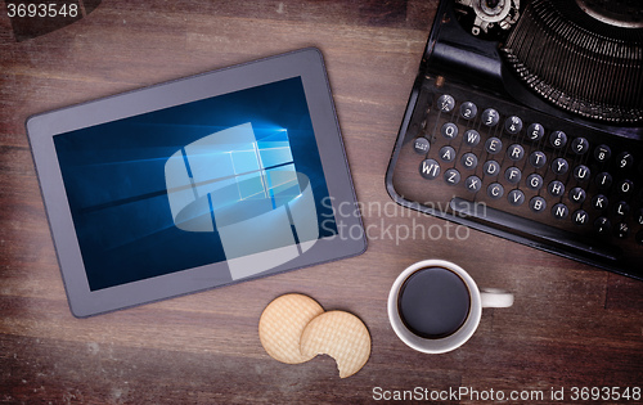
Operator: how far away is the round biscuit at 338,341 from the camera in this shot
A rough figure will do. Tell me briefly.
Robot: Roughly 55 cm from the viewpoint.
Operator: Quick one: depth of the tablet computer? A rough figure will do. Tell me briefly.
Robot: Its depth is about 56 cm.
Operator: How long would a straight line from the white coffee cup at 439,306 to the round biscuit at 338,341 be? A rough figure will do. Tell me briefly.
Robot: roughly 9 cm
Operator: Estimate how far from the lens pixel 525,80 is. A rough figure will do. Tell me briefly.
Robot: The camera is 54 cm from pixel 525,80.
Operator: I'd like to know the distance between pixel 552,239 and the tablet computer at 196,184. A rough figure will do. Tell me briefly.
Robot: I get 30 cm.
